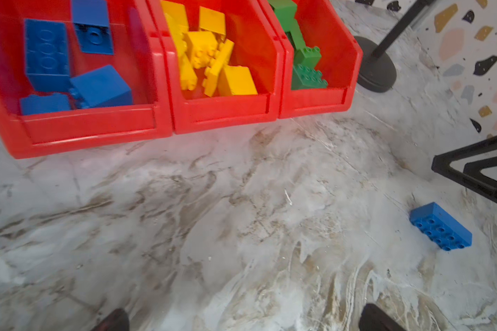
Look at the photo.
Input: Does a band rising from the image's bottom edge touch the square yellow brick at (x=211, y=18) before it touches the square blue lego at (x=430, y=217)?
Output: no
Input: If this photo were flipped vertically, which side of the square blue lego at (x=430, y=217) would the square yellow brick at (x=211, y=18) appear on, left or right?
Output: left
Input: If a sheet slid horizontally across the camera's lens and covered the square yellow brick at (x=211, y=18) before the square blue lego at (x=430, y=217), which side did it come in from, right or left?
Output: left
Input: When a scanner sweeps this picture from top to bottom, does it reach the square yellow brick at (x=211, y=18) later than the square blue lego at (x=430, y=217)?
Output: no
